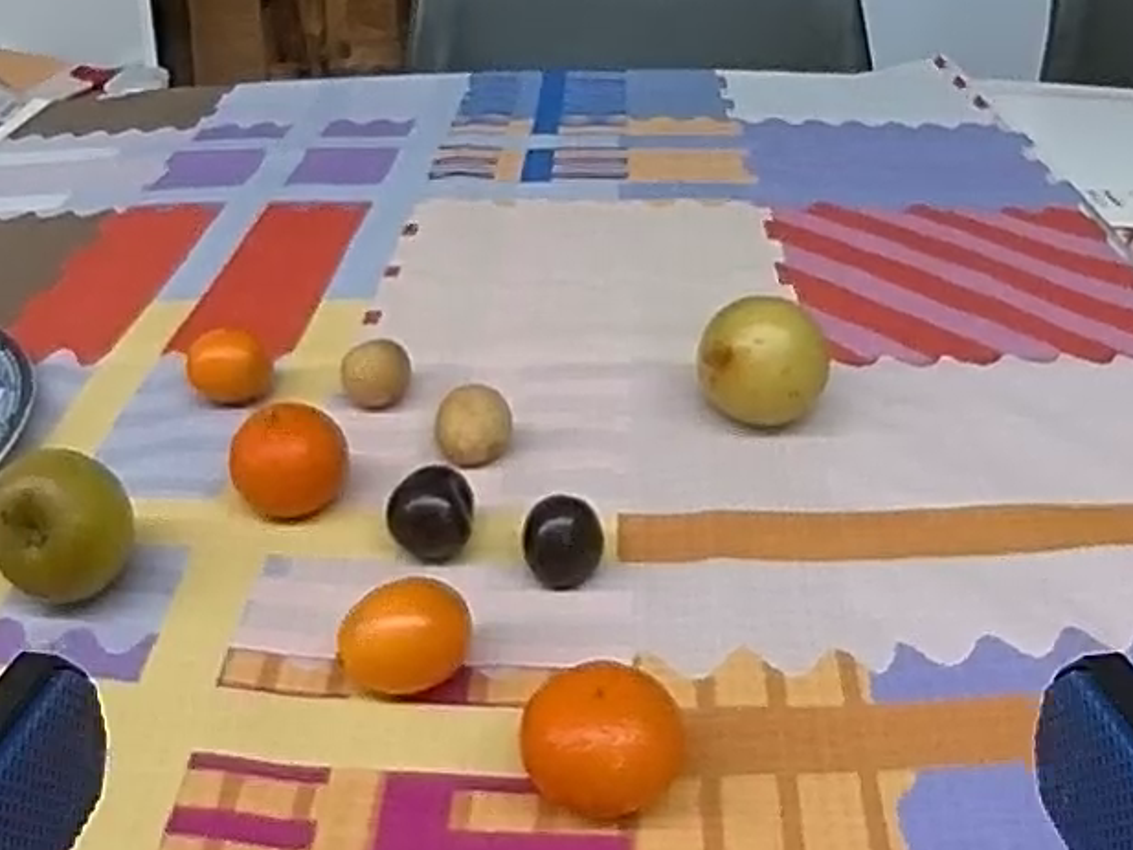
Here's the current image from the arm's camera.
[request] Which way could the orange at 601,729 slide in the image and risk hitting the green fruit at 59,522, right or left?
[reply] Left
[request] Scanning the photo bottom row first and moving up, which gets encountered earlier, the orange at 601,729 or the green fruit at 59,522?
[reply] The orange
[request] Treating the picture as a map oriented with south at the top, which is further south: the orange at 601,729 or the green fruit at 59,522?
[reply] The green fruit
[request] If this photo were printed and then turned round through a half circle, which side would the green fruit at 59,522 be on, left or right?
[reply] Right
